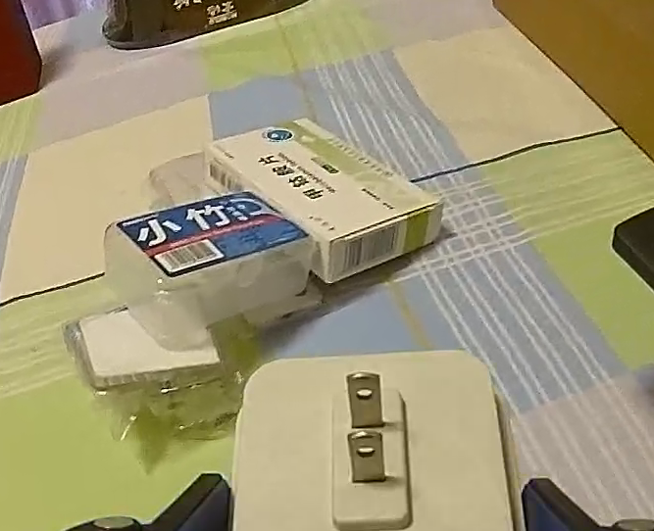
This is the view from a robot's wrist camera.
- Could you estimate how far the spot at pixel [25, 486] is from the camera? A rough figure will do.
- About 12 in.
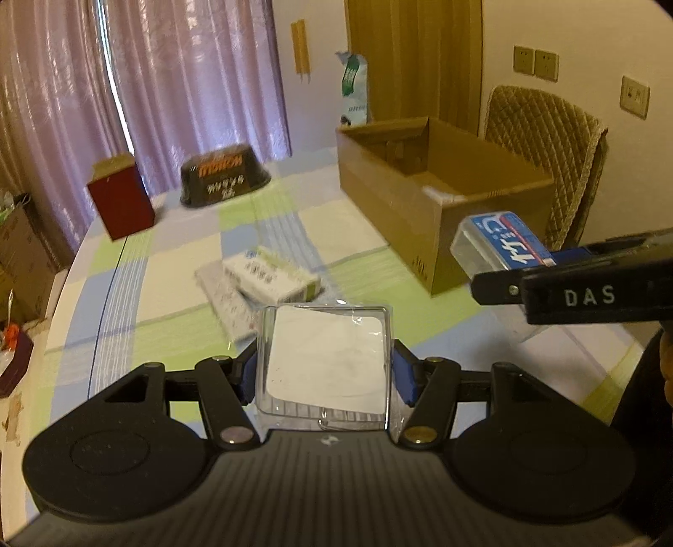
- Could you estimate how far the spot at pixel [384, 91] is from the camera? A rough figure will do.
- About 30 in.
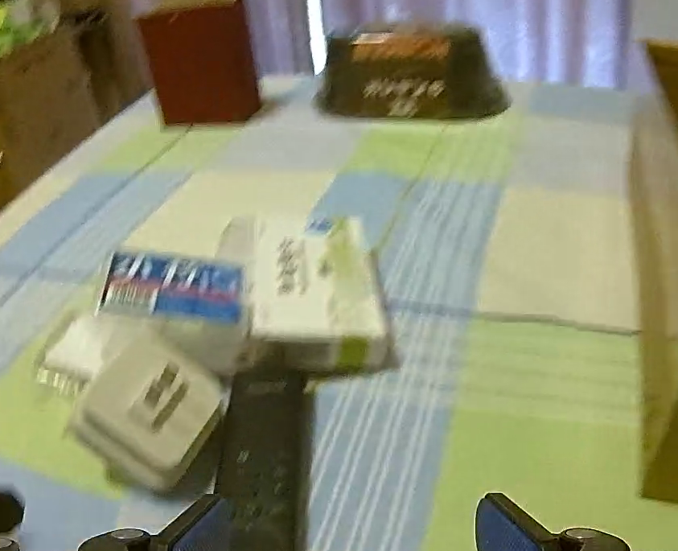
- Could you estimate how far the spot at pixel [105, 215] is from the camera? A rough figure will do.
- About 21 in.
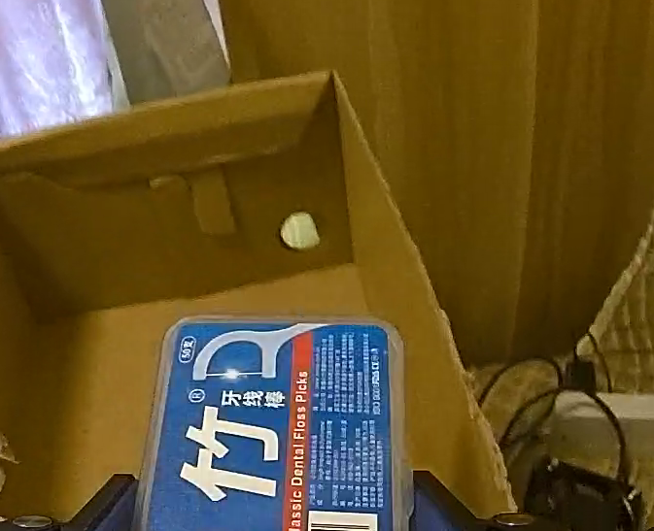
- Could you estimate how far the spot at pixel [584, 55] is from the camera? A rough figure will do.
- About 27 in.
